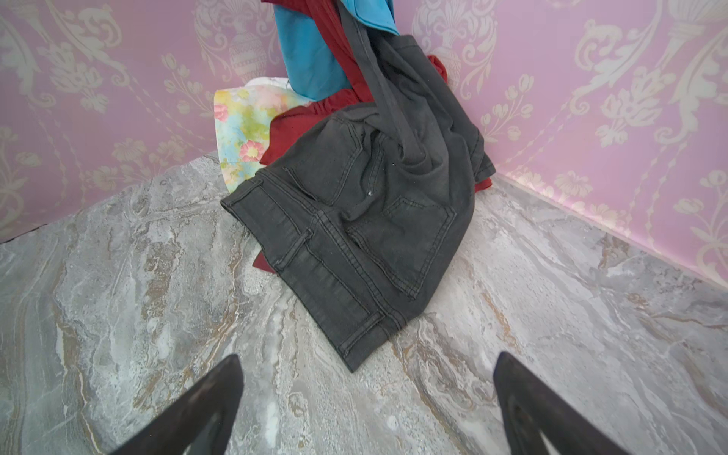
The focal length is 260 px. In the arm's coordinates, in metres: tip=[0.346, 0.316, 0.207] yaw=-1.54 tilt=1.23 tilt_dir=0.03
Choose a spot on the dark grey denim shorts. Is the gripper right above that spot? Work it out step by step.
Dark grey denim shorts: pixel (355, 220)
Going straight down, the gripper lands at: (363, 436)
Gap right in the picture: about -0.009 m
Gap up in the picture: about 0.200 m
Picture right, in the arm's axes = (cos(yaw), sin(yaw)) = (cos(-1.54), sin(-1.54)) = (0.031, -1.000)
Picture up, in the arm's axes = (-sin(yaw), cos(yaw)) = (1.000, 0.031)
Move = gap right * picture right + gap up * picture up = -0.009 * (0.031, -1.000) + 0.200 * (1.000, 0.031) = (0.200, 0.015) m
Goal = tip + move = (0.346, 0.316) + (0.200, 0.015) = (0.546, 0.331) m
Length of the move = sqrt(0.200^2 + 0.015^2) = 0.201 m
Lined up (within 0.02 m)? 0.201 >= 0.02, so no
